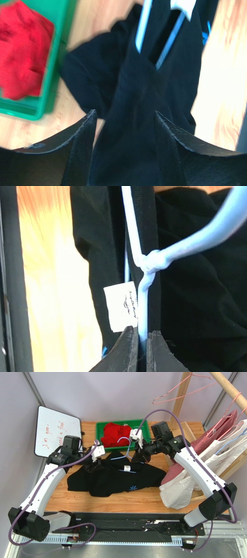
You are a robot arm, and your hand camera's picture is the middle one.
| depth of point [27, 219] | 466 millimeters |
| depth of point [81, 277] | 432 millimeters |
| point [246, 361] depth (from camera) | 347 millimeters |
| camera proximity point [201, 205] vs point [198, 320] | point [198, 320] |
